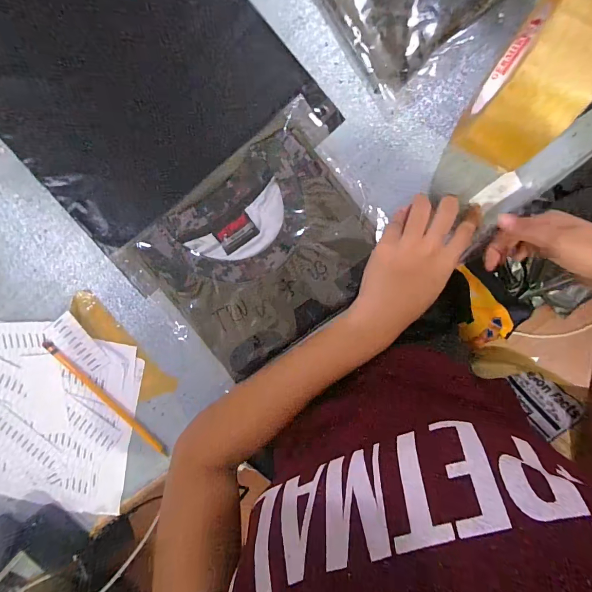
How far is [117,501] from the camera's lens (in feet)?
1.378

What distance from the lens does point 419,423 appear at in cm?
23.4

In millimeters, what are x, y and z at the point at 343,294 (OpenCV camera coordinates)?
(48, -1, 357)

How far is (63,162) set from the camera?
367 mm

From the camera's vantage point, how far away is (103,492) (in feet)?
1.379

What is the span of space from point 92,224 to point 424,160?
0.349 meters

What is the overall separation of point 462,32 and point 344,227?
20.2cm

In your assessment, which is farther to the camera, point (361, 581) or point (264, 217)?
point (264, 217)

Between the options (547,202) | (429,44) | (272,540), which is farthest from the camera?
(547,202)

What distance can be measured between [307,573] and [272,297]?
0.224 metres

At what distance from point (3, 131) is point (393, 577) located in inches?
19.68

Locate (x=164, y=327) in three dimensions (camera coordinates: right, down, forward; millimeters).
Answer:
(-145, 35, 387)

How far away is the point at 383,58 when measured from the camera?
0.330 metres

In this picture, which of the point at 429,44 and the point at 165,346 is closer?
the point at 429,44

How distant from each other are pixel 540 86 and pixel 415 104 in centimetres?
12.8

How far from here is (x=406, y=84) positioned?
33.5 centimetres

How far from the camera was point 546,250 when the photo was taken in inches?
12.86

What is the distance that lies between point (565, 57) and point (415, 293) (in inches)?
7.21

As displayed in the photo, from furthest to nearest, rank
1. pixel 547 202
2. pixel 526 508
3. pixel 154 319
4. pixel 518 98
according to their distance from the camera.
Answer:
1. pixel 547 202
2. pixel 154 319
3. pixel 518 98
4. pixel 526 508

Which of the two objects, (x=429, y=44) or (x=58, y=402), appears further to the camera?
(x=58, y=402)

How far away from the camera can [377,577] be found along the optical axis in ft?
0.580

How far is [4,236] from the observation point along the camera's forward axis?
1.250 ft

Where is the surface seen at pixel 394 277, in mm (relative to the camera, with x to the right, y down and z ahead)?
(87, -16, 309)
